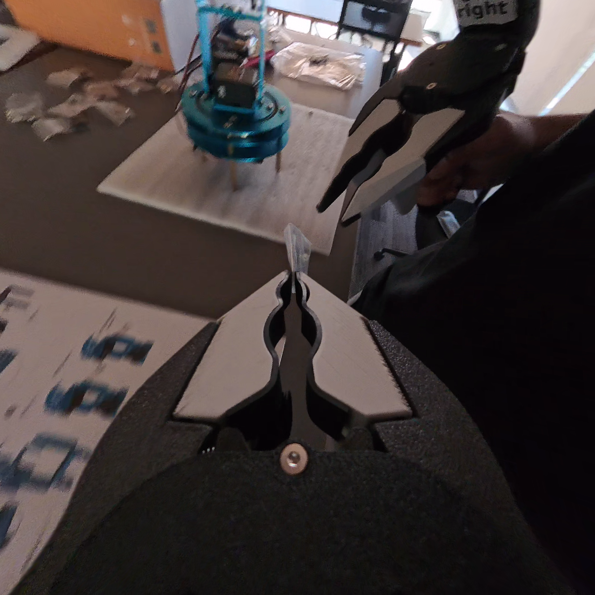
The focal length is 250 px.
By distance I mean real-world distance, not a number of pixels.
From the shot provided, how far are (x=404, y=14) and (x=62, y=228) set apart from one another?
2438mm

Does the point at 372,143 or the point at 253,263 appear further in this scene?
the point at 253,263

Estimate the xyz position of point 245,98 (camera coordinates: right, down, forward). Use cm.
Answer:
(-5.3, -20.6, 25.8)

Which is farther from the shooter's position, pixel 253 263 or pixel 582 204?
pixel 253 263

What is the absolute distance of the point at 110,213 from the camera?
277 millimetres

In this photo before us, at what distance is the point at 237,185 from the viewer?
1.049ft

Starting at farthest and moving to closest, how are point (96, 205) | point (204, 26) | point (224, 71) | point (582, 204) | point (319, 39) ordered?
1. point (319, 39)
2. point (96, 205)
3. point (224, 71)
4. point (204, 26)
5. point (582, 204)

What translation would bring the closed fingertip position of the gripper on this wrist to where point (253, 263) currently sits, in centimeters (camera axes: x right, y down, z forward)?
(-4.7, -2.2, 11.5)

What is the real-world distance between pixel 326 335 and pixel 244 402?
37mm

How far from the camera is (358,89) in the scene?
509 mm

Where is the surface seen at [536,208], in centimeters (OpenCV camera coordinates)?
(16.6, -6.2, 17.3)

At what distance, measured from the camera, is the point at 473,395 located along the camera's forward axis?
0.173 metres

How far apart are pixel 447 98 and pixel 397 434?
0.219 m

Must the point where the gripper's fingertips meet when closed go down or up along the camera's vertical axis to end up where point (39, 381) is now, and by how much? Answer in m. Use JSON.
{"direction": "down", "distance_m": 0.078}

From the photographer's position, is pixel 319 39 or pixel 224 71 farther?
pixel 319 39

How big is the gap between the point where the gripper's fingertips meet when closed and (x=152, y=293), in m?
0.161

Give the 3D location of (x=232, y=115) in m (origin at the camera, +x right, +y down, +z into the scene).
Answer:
(-0.068, -0.193, 0.265)

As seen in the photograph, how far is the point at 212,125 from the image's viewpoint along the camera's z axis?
0.251 metres

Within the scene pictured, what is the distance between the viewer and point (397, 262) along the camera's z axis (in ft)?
1.109

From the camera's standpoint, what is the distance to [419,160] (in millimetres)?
163

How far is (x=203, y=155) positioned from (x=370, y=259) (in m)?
1.514

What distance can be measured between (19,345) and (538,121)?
18.20 inches

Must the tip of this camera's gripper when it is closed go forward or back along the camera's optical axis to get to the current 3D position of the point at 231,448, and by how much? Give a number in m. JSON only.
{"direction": "back", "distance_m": 0.097}

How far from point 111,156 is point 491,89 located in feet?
1.315

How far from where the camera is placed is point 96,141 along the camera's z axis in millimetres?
332

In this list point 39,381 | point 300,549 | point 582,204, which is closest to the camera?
point 300,549

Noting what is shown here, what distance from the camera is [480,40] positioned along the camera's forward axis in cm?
17.4
